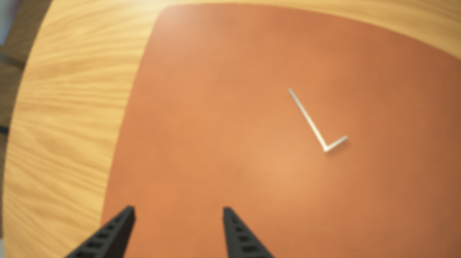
The distance from the camera to the hex key located at (313, 127) is 6.3 inches.
The Euclidean distance from the gripper fingertips to pixel (287, 123) is 4.4 inches.
Measured at the fingertips, my distance to pixel (313, 112) is 5.1 inches.
In the gripper's own frame, the hex key located at (313, 127)'s up/down displacement from the approach line is 1.3 inches up.
Relative to the end effector, the hex key located at (313, 127) falls on the right.
